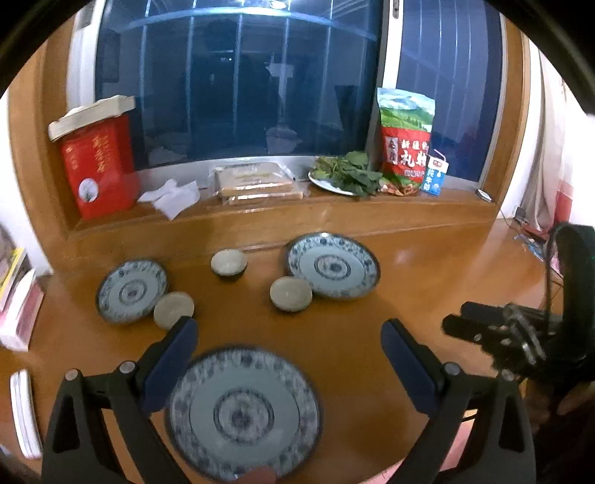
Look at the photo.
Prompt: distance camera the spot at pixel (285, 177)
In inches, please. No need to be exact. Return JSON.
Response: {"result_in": 17}

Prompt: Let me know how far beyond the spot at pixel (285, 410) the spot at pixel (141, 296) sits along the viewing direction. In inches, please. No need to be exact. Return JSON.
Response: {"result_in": 4}

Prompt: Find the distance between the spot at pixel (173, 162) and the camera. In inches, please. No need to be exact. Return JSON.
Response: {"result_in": 19}

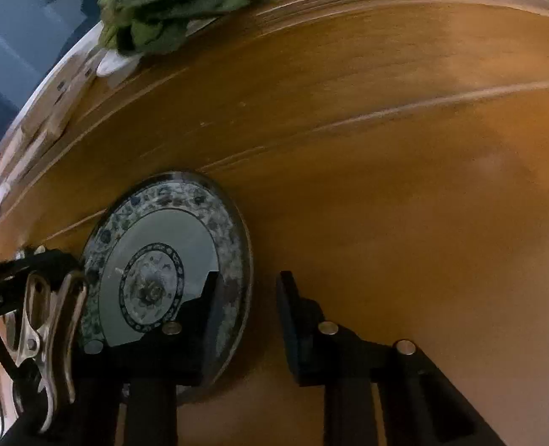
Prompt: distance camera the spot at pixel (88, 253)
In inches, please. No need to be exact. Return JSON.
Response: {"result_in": 7}

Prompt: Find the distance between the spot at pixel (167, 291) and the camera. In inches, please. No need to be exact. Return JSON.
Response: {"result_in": 6}

